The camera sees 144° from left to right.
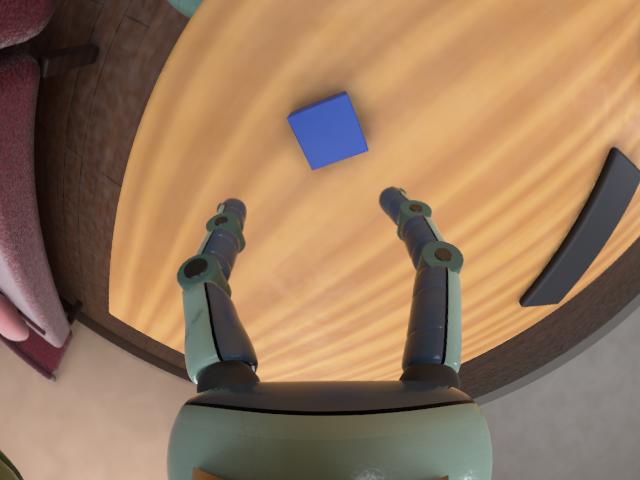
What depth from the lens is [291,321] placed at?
1.146 feet

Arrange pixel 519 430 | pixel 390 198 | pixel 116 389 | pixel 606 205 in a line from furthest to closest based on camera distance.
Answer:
1. pixel 519 430
2. pixel 116 389
3. pixel 606 205
4. pixel 390 198

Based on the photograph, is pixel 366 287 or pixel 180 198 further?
pixel 366 287

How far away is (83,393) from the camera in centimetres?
115.1

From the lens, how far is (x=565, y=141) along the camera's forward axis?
15.7 centimetres

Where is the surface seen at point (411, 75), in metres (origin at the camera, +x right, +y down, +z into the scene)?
(0.066, -0.118, 0.148)

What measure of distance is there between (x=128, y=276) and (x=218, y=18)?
0.358 m

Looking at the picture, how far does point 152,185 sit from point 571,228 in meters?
0.500

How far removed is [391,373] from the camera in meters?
0.487

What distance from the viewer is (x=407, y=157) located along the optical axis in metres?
0.191

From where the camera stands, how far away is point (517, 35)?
0.109 metres

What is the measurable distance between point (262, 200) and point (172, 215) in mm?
104

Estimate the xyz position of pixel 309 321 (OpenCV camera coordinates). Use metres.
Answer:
(-0.015, 0.115, 0.347)

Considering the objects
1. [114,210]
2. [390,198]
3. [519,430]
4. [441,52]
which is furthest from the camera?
[519,430]

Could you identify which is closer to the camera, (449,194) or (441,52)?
(441,52)

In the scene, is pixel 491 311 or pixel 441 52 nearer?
pixel 441 52

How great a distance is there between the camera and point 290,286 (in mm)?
298

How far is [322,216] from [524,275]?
30.4 cm

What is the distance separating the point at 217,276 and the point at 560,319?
244.2 cm

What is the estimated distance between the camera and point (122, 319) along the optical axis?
0.409 meters

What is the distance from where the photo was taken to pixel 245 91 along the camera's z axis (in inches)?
6.31

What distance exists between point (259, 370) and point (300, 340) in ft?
0.626

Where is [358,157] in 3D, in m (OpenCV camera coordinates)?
(0.031, -0.065, 0.194)
